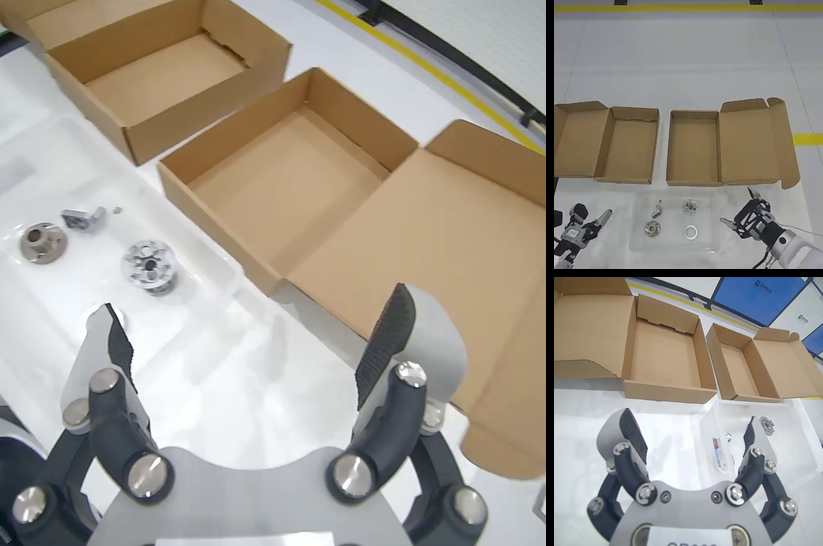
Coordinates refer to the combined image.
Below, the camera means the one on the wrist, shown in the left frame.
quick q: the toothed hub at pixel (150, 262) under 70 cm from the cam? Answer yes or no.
Yes.

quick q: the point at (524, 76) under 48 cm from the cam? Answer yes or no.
No.

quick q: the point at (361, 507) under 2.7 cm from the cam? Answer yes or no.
No.

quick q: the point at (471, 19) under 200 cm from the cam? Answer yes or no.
Yes.

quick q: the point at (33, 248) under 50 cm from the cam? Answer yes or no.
Yes.

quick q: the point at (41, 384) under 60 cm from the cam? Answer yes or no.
Yes.

